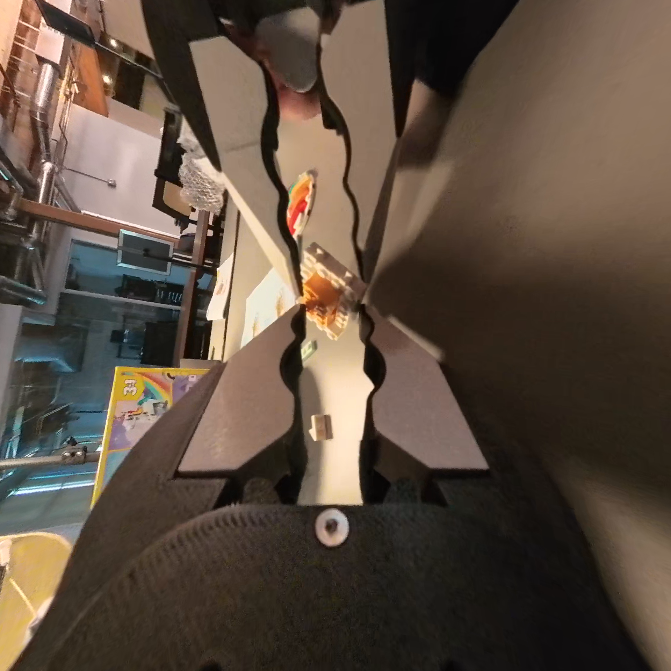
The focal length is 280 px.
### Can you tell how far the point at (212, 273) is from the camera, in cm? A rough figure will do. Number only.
253

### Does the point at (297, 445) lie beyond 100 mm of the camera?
no

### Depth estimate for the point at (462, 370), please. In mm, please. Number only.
108

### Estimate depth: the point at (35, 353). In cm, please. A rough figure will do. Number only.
430

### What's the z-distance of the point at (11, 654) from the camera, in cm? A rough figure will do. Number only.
28

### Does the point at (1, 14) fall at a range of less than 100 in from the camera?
no

